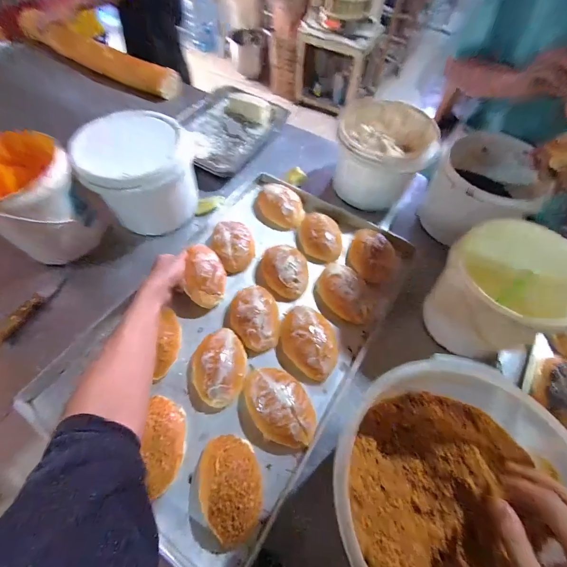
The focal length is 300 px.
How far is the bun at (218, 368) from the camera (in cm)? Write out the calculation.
Edges: (220, 328), (220, 409)
Real span ≈ 14.4 cm
Span in the image = 409 - 328 = 81 px
Distance from the camera = focal length * real span / span in the image = 300 * 14.4 / 81 = 53.3 cm
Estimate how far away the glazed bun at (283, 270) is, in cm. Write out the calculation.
Edges: (284, 244), (285, 300)
Real span ≈ 11.9 cm
Span in the image = sqrt((285 - 284)^2 + (300 - 244)^2) = 56 px
Distance from the camera = focal length * real span / span in the image = 300 * 11.9 / 56 = 63.8 cm
